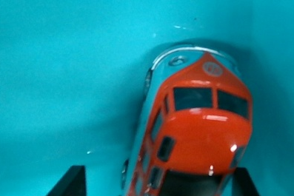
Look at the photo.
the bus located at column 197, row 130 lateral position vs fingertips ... Right 0.7 in.
